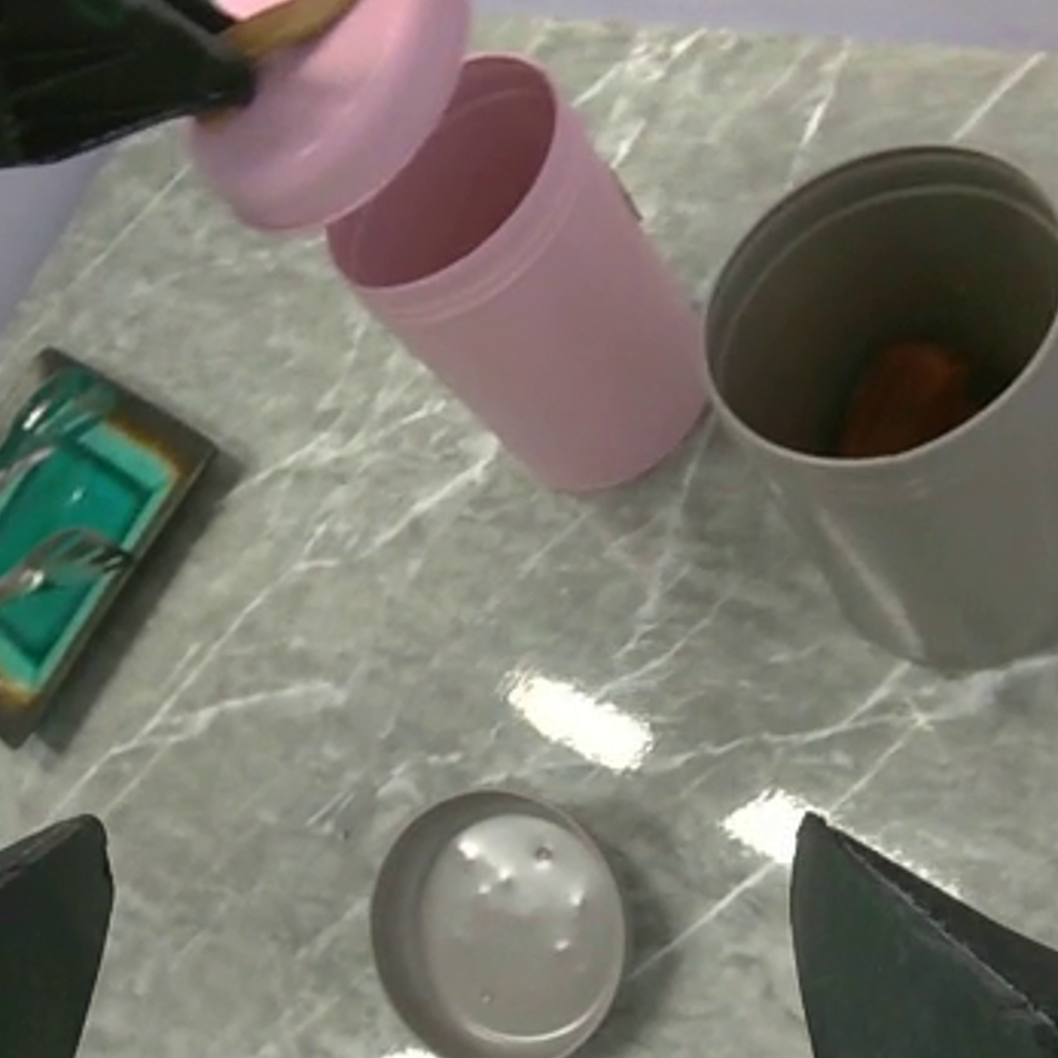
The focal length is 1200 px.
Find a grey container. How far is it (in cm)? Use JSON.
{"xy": [968, 550], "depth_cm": 35.7}
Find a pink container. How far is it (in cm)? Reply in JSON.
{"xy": [507, 260], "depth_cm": 42.9}
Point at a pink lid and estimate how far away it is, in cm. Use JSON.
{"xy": [346, 108], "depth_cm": 36.1}
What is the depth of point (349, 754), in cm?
57.5
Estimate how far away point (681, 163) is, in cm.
59.4
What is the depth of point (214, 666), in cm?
64.1
